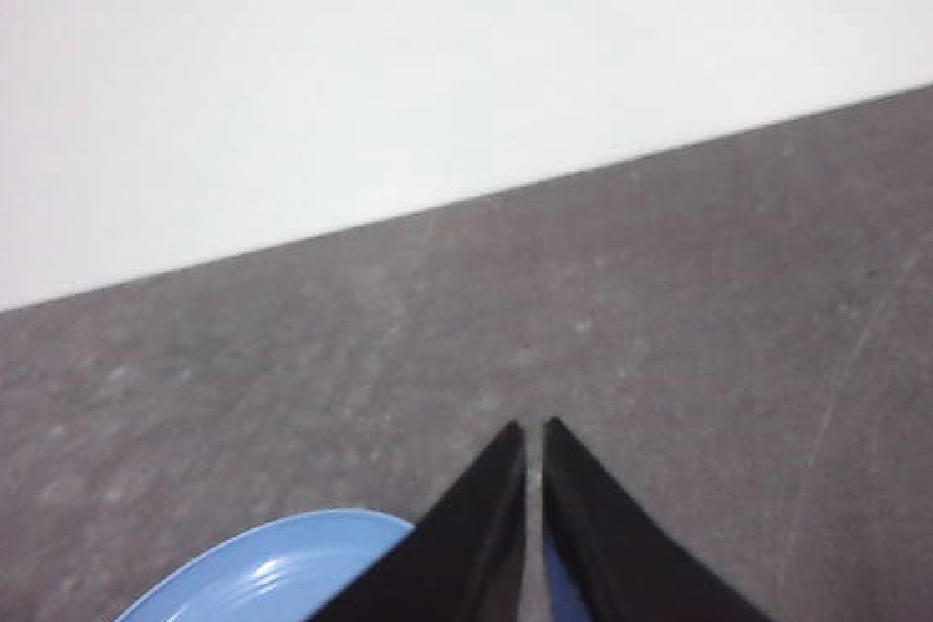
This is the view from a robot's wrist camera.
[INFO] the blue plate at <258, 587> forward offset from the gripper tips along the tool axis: 7.8 inches
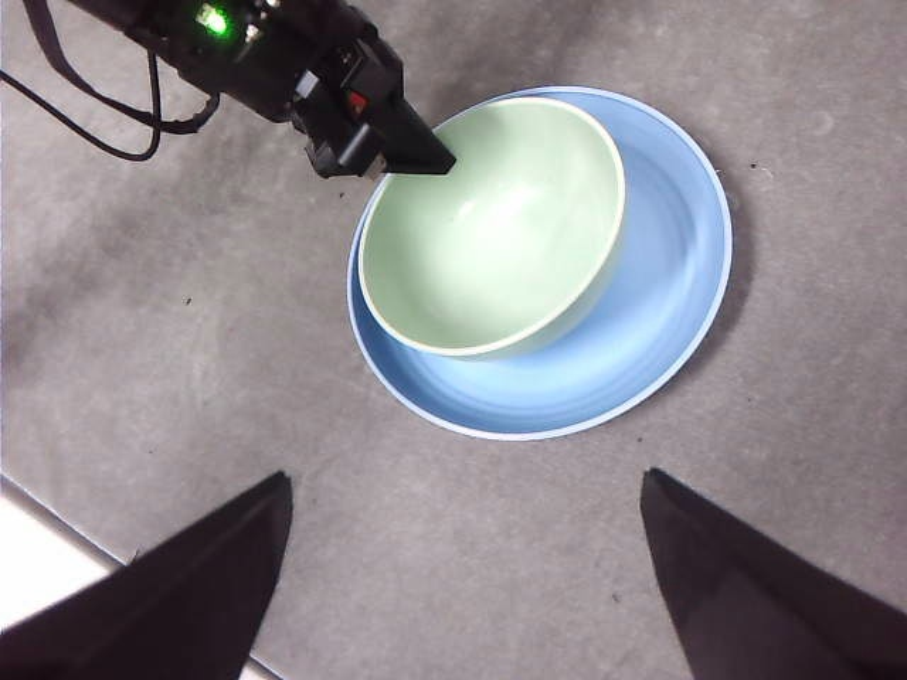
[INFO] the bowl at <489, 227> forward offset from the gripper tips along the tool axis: 9.8 inches
